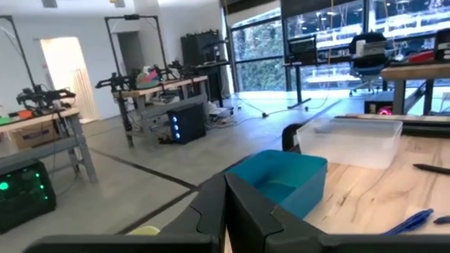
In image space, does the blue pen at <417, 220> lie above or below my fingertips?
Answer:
below
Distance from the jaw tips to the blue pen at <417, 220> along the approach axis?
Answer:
approx. 0.186m
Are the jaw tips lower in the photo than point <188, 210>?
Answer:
no
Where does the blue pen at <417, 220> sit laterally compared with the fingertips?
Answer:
right 0.280m
